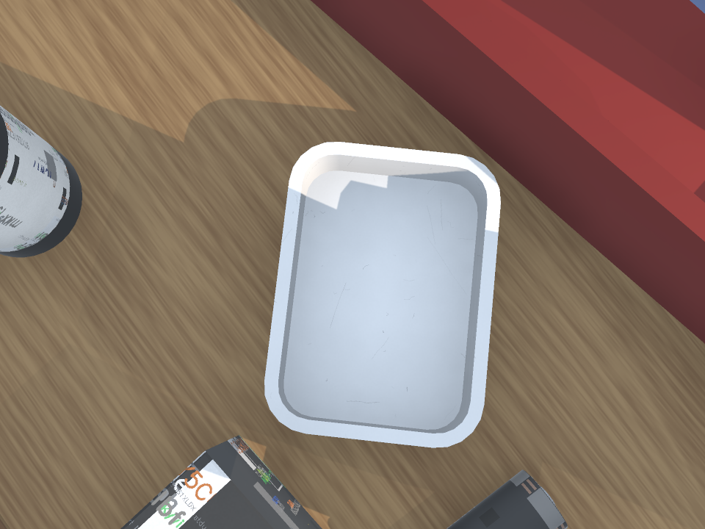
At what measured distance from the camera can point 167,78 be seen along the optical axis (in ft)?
1.109

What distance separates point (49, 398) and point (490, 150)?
0.676 ft

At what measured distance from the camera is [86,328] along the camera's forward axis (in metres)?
0.322

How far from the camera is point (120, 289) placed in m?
0.325

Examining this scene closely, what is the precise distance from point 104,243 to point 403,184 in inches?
4.97

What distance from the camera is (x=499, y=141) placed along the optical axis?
0.311m

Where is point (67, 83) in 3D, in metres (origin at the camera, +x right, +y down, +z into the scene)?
(-0.122, -0.077, 0.338)

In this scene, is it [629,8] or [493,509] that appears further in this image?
[629,8]

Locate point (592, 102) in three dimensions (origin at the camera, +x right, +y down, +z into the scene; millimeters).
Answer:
(101, -68, 333)

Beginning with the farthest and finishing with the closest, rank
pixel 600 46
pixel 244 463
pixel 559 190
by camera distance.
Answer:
1. pixel 600 46
2. pixel 559 190
3. pixel 244 463

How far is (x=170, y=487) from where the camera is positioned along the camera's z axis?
0.788ft

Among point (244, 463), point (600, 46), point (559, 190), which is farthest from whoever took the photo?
point (600, 46)

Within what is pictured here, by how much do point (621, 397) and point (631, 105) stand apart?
0.399ft

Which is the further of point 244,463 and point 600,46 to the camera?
point 600,46

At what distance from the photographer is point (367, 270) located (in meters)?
0.323

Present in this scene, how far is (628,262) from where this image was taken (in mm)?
313

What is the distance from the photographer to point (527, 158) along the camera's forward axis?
0.304 m

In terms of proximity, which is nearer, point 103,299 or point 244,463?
point 244,463

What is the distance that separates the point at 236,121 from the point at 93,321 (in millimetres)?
102

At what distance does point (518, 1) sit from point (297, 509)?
22.9cm

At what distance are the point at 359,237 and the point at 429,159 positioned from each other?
0.045m

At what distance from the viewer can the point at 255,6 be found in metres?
0.343

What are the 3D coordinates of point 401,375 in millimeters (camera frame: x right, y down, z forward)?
(20, 44, 316)
